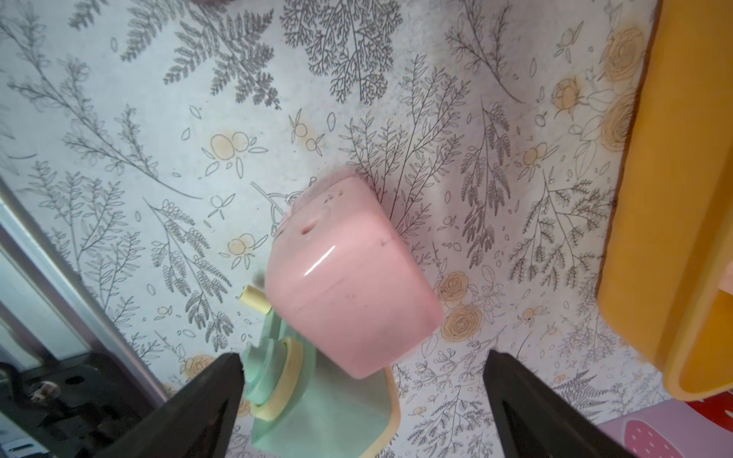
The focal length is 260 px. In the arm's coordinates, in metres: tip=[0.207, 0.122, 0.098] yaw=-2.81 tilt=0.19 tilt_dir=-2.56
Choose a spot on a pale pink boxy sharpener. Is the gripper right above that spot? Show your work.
Pale pink boxy sharpener: pixel (349, 277)
Where the gripper would land: (357, 342)
Gap right in the image ≈ -0.002 m
Gap up in the image ≈ 0.030 m
Image right, in the arm's axes = (cos(yaw), sin(yaw)) = (cos(-2.81), sin(-2.81)) = (-0.946, -0.326)
Image up, in the arm's axes = (-sin(yaw), cos(yaw)) = (0.326, -0.946)
Move = gap right * image right + gap up * image up = -0.002 * (-0.946, -0.326) + 0.030 * (0.326, -0.946) = (0.012, -0.028) m
New position = tip + move = (0.207, 0.122) + (0.012, -0.028) = (0.219, 0.094) m
Distance to move = sqrt(0.012^2 + (-0.028)^2) = 0.030 m
Lined up (within 0.02 m)? 0.030 >= 0.02, so no
